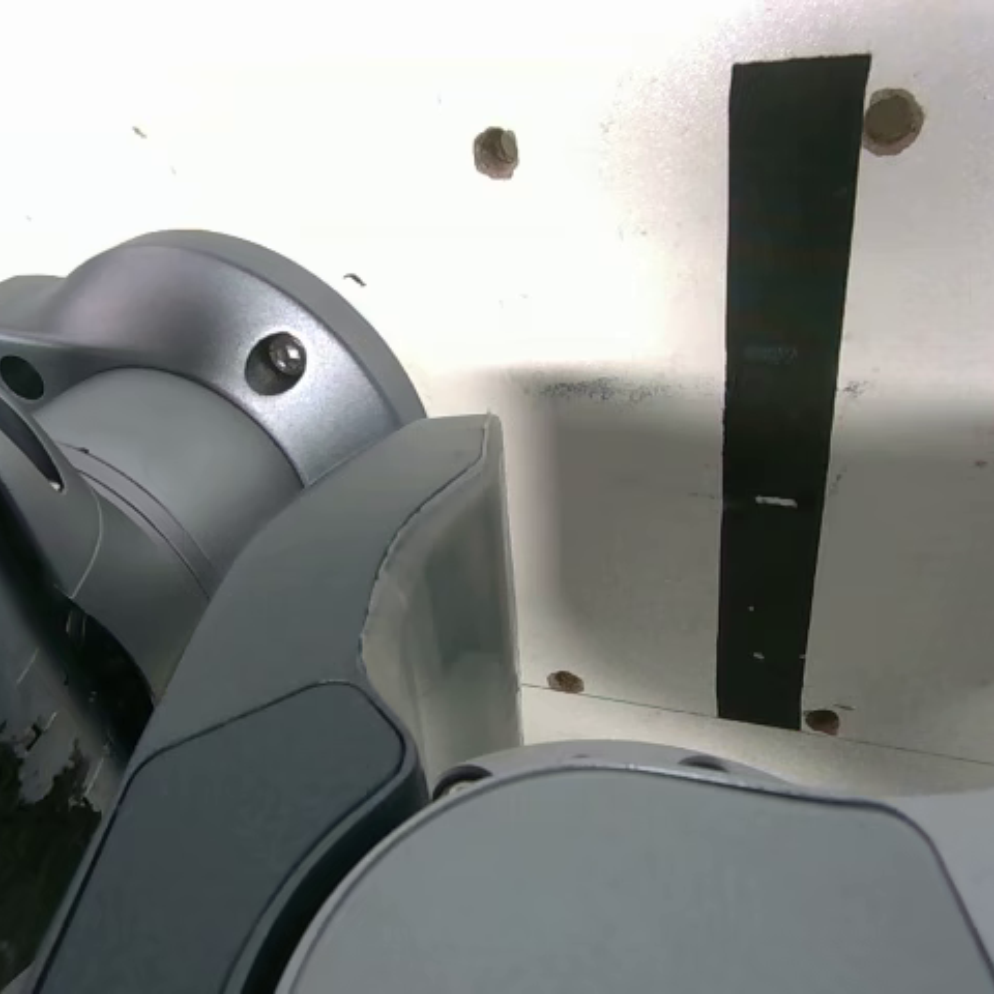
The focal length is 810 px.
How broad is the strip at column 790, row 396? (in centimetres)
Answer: 2.0cm
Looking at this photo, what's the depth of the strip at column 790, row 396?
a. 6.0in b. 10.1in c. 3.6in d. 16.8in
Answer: a
